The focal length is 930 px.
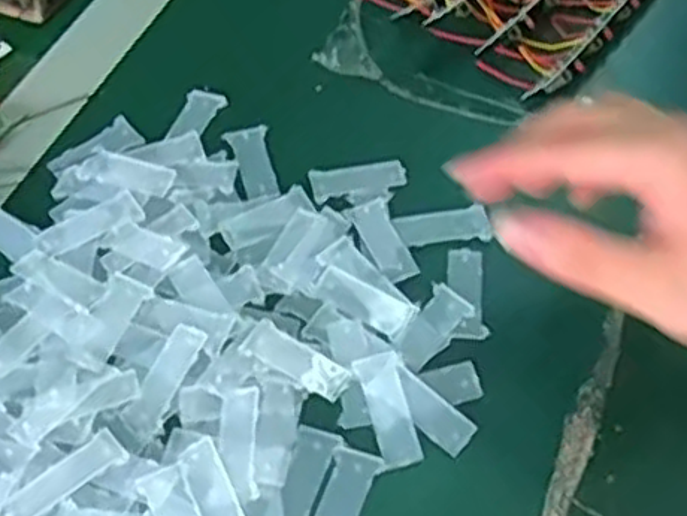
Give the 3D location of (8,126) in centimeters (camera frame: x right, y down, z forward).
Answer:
(-17.5, -6.9, 49.1)

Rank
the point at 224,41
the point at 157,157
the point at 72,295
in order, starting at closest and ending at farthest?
1. the point at 72,295
2. the point at 157,157
3. the point at 224,41

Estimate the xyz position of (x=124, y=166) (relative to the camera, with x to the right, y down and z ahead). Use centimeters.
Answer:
(-11.2, -4.7, 47.8)

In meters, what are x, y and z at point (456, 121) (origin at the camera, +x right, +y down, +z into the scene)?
(0.062, -0.074, 0.504)

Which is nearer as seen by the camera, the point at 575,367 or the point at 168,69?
the point at 575,367

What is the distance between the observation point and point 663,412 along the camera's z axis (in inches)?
16.04

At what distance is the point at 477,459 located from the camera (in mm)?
396

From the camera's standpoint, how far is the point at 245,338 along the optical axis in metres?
0.41

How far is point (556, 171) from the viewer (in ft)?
1.16

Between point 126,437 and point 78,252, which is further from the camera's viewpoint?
point 78,252

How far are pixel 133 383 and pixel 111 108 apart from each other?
17.2 centimetres

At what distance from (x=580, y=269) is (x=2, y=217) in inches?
11.27

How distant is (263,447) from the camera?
38.8 centimetres

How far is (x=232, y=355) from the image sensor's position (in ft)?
1.35

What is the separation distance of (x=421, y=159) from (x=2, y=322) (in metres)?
0.22

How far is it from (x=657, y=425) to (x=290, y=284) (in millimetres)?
176

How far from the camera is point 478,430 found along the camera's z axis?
0.40 metres

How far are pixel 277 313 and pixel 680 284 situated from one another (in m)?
0.18

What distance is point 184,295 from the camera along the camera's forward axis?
434 mm

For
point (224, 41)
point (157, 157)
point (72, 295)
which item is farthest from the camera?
point (224, 41)

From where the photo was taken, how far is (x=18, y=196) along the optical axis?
1.560ft

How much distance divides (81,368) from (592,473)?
0.22m

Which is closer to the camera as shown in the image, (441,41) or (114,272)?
(114,272)
